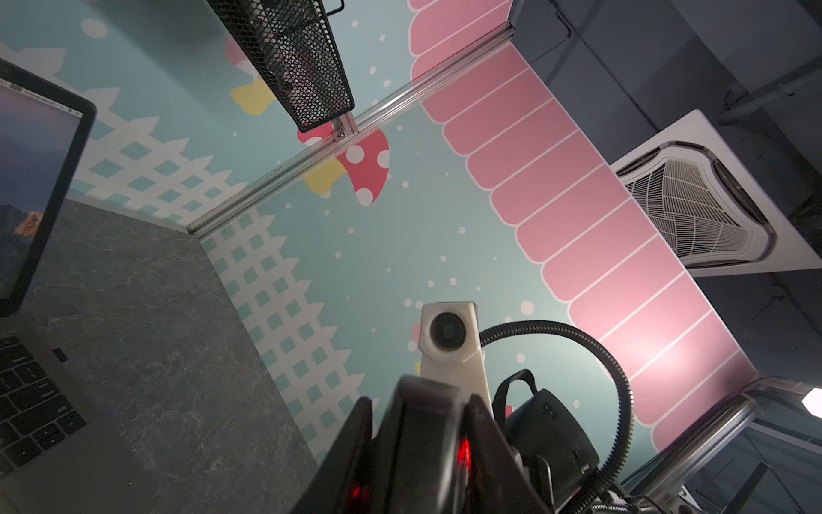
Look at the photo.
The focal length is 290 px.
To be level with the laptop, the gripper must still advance 8.8 cm.
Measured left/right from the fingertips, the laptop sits 30.4 cm left.
